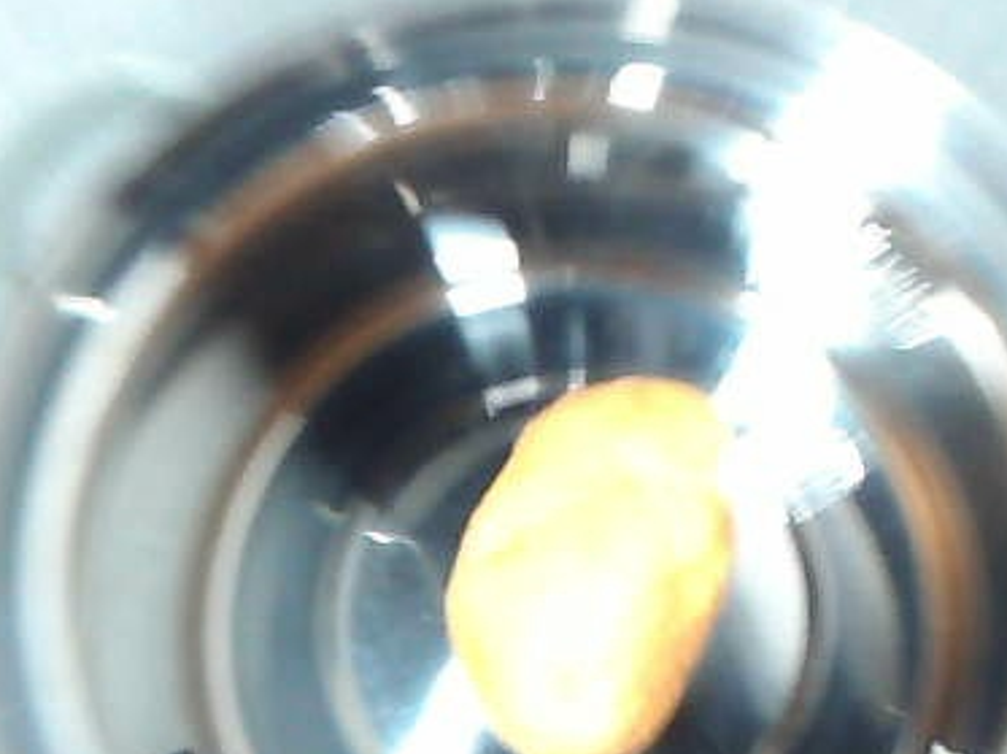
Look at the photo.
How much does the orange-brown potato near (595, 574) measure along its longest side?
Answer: 0.092 metres
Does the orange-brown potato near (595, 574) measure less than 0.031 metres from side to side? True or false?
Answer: False
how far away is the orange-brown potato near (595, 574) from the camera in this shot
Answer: 0.258 metres
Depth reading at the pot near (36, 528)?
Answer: 0.250 metres
